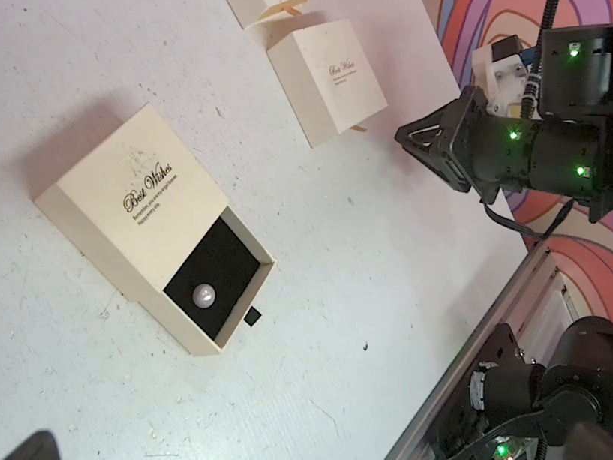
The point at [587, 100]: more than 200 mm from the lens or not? Yes.
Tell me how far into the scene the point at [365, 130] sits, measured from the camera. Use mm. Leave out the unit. 508
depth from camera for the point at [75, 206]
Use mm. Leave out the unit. 266
